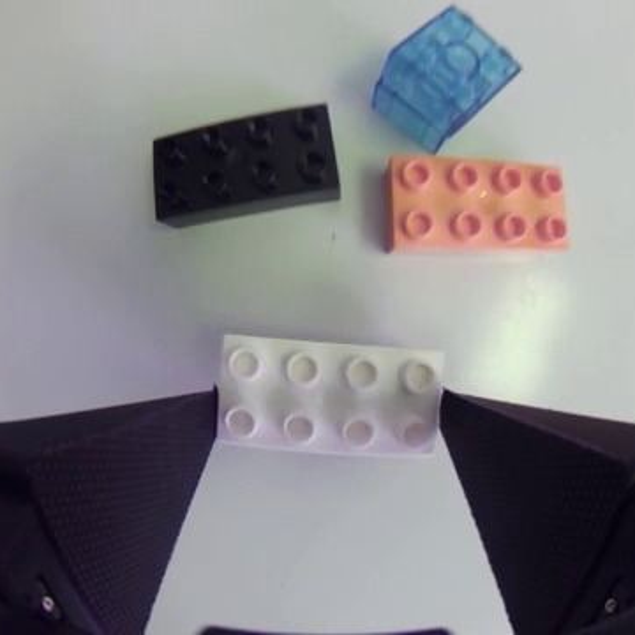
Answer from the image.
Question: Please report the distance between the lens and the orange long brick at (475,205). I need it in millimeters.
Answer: About 121 mm.

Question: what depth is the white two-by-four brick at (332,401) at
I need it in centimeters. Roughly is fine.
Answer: 11 cm, roughly.

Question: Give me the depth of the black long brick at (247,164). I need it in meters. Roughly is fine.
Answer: That's 0.12 m.

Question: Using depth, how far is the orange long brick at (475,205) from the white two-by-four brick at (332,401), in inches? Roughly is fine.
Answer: ~3 in

